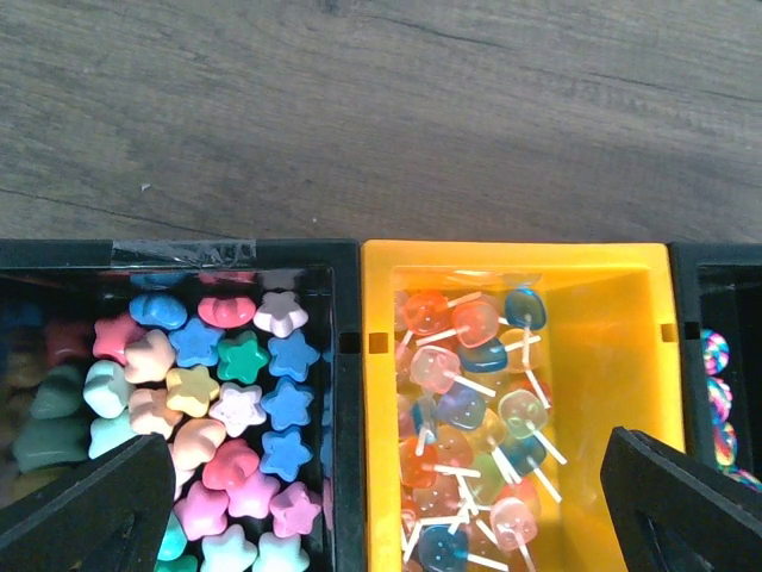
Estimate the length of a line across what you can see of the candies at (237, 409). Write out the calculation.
True size ≈ 2.3 cm
Opposite edges: (210, 409), (263, 409)
Size in the image = 263 − 210 = 53 px
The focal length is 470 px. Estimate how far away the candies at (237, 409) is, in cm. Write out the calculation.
Depth = focal length × true size ÷ size in the image = 470 × 2.3 ÷ 53 = 20.4 cm
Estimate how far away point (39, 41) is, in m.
0.220
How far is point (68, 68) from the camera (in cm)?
22.1
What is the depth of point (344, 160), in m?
0.240
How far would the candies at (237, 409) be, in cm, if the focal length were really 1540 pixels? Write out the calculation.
Depth = focal length × true size ÷ size in the image = 1540 × 2.3 ÷ 53 = 66.8 cm
